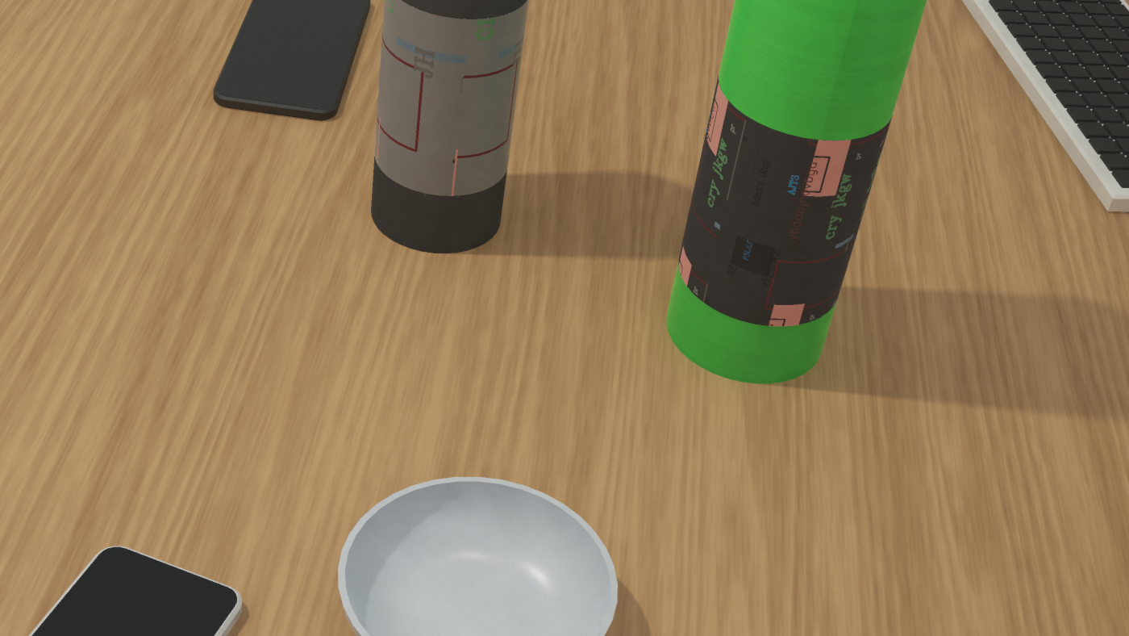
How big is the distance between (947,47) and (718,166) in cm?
45.4

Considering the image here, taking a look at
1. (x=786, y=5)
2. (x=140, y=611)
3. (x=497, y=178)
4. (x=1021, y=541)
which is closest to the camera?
(x=140, y=611)

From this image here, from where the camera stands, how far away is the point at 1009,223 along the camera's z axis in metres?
1.02

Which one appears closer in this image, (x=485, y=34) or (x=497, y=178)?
(x=485, y=34)

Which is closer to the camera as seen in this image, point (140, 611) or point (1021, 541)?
point (140, 611)

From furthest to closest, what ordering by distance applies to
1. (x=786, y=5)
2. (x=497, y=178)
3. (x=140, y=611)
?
1. (x=497, y=178)
2. (x=786, y=5)
3. (x=140, y=611)

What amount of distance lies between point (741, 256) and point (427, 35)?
0.20m

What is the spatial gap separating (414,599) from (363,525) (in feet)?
0.13

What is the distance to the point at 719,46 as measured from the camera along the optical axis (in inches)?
45.18

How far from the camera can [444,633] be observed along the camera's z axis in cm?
70.1

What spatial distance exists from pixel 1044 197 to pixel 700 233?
324 millimetres

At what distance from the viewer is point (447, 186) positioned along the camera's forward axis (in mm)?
889

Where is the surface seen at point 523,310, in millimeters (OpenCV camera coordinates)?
(-22, -4, 888)

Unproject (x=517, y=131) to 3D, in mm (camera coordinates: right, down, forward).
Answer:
(-30, -118, 1027)

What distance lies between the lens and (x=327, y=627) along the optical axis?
70.1cm

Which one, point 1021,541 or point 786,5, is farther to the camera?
point 1021,541

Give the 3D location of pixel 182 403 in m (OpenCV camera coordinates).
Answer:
(-0.188, 0.042, 0.797)

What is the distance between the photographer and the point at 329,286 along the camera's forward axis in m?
0.88

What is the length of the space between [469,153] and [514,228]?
80 millimetres

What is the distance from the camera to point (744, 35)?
76.2cm

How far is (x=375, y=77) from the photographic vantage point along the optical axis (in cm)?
105.6

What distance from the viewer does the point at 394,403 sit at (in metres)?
0.82

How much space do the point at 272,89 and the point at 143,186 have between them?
4.78 inches
